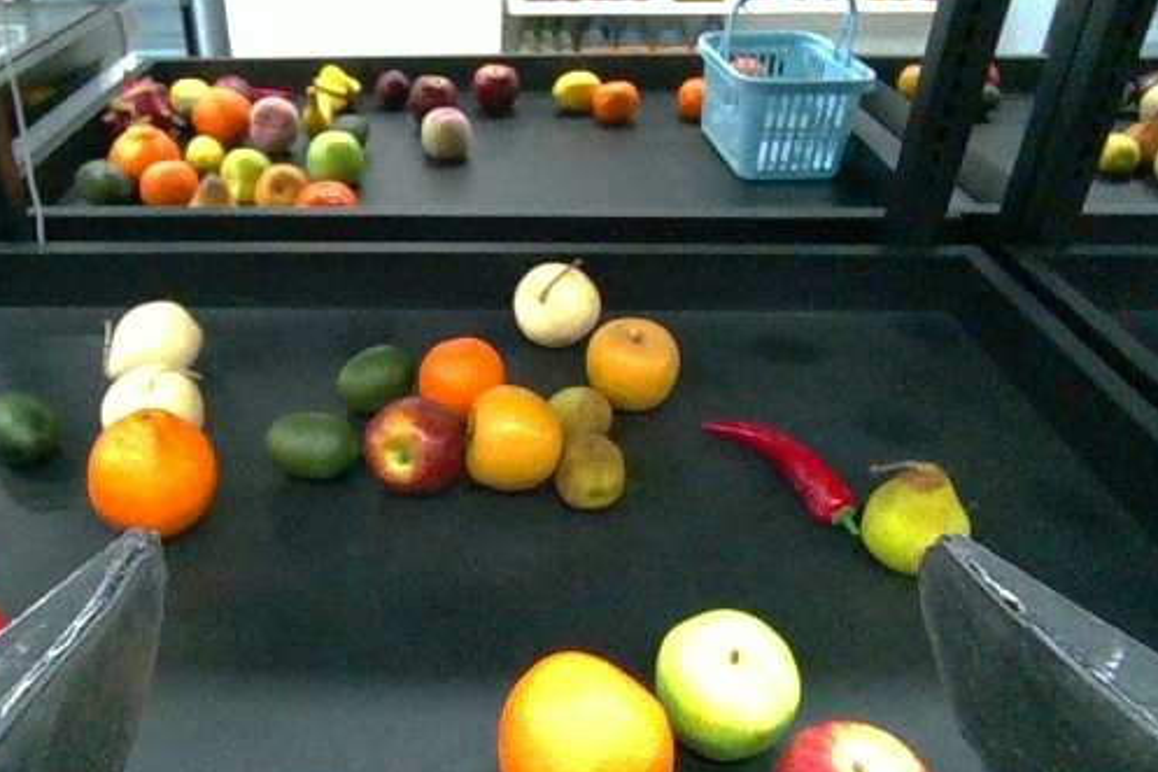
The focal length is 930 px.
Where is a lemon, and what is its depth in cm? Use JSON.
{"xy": [576, 89], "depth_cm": 168.4}
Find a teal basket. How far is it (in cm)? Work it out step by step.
Pixel: (777, 124)
Endpoints: (708, 86), (875, 81)
Span in pixels = sqrt((875 - 708)**2 + (86 - 81)**2) = 167 px
Actual span ~ 24.8 cm
Depth = focal length * actual span / span in pixels = 930 * 24.8 / 167 = 138.1 cm
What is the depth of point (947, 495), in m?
0.655
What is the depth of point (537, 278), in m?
0.944
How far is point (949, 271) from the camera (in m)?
1.026
